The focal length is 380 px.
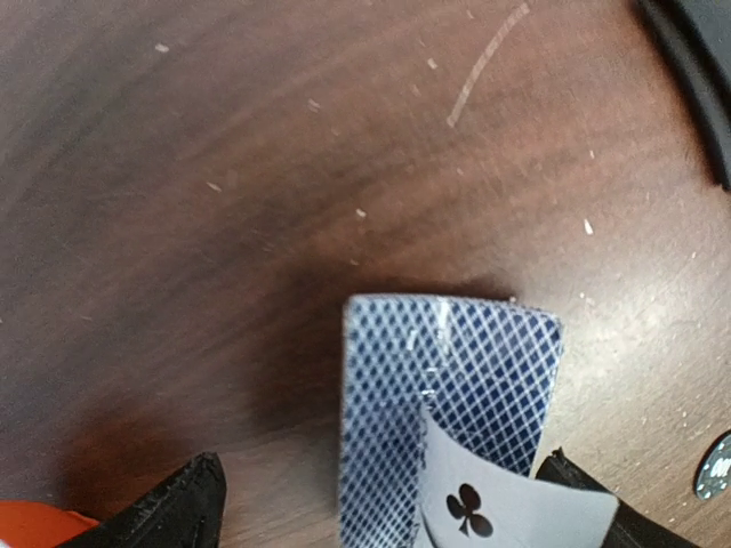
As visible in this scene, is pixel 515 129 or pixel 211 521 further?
pixel 515 129

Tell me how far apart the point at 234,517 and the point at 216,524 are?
0.131ft

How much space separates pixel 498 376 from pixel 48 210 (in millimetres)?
162

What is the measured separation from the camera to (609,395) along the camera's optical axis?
0.378ft

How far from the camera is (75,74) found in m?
0.098

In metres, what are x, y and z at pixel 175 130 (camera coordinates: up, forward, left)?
(0.048, 0.103, 0.063)

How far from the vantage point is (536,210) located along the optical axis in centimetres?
10.7

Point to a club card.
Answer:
[514, 521]

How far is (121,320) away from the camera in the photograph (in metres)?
0.109

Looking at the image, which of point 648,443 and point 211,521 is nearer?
point 211,521

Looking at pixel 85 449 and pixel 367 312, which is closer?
pixel 367 312

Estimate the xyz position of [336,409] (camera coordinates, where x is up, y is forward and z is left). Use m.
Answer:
(-0.038, 0.114, 0.012)

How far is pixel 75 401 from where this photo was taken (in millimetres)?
113

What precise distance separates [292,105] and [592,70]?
0.099 m

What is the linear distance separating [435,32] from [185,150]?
8.5 cm

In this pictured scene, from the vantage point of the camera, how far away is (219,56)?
3.93 inches

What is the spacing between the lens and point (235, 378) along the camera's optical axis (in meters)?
0.112

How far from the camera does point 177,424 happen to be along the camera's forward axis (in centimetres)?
11.4
